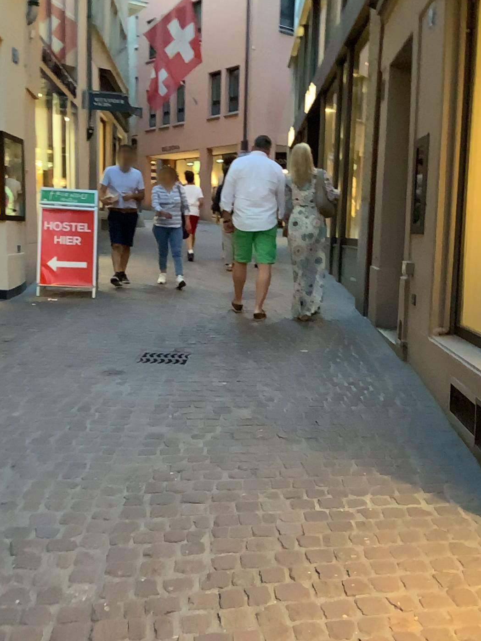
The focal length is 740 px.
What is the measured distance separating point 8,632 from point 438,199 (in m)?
3.48

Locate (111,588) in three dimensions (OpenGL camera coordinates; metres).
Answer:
(-0.41, -0.86, -2.37)

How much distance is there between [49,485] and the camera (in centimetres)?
314

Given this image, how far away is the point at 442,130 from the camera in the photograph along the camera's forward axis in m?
4.53

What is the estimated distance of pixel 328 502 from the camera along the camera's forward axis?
3007 mm

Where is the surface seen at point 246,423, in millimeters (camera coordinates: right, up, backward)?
(31, -560, -4005)

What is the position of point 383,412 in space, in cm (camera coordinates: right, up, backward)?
(82, -53, -417)

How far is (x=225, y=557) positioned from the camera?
257cm

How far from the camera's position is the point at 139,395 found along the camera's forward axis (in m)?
4.47

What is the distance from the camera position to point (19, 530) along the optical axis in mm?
2734

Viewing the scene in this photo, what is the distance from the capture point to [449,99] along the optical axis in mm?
4481

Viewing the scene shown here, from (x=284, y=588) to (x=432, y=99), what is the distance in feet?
11.2

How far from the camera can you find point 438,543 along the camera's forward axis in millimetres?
2643

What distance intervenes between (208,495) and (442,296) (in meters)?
2.25

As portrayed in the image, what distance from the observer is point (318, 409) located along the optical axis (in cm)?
424
